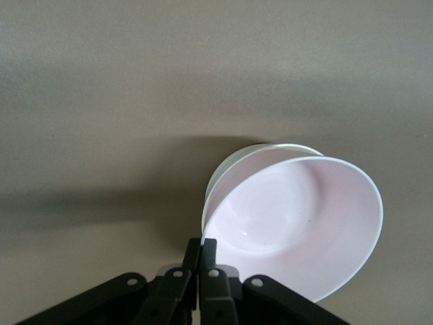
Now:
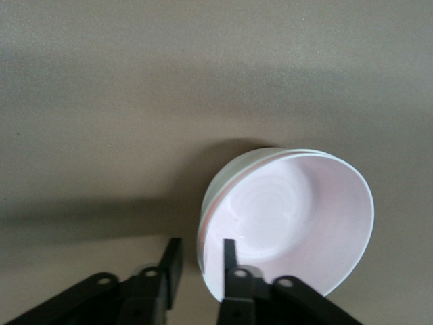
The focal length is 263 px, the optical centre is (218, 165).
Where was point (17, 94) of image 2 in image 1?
[53, 103]
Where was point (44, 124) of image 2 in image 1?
[74, 127]
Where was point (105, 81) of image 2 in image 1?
[123, 92]
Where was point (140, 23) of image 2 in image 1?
[153, 45]
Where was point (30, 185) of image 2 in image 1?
[60, 178]
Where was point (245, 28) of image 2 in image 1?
[239, 48]
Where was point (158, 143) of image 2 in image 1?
[167, 143]
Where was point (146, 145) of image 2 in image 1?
[156, 145]
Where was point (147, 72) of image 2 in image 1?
[158, 85]
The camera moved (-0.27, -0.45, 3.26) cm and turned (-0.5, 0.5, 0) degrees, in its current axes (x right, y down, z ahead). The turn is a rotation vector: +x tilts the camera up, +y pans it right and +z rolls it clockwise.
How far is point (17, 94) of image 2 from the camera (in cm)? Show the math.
Match in image 1: (53, 103)
Lens distortion: small
Without the rotation = (53, 103) rotated by (0.5, -0.5, 0) degrees = (49, 100)
Disparity in x = 49 − 17 = 32 px
Pixels from centre = 49 − 218 = -169 px
Depth = (focal length × move right − pixels from centre × move ahead) / disparity = (263 × (-0.27) − (-169) × 3.26) / 32 = (-71.01 − (-550.94)) / 32 = 479.93 / 32 = 15.0 cm
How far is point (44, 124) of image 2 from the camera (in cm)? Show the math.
Match in image 1: (74, 127)
Lens distortion: small
Without the rotation = (74, 127) rotated by (0.5, -0.5, 0) degrees = (71, 124)
Disparity in x = 71 − 44 = 27 px
Pixels from centre = 71 − 218 = -147 px
Depth = (focal length × move right − pixels from centre × move ahead) / disparity = (263 × (-0.27) − (-147) × 3.26) / 27 = (-71.01 − (-479.22)) / 27 = 408.21 / 27 = 15.1 cm
